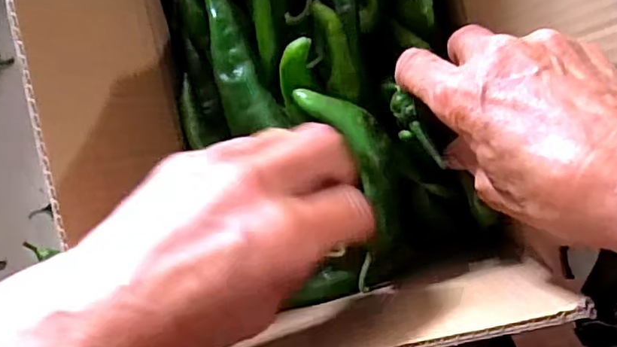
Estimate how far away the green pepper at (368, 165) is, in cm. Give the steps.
Edge pixels: (301, 88), (384, 249)
Real size ≈ 9.5 cm
Size in the image = √((384 - 301)² + (249 - 88)²) = 181 px
Focal length ≈ 570 px
Depth = focal length · real size / size in the image = 570 · 9.5 / 181 = 29.9 cm
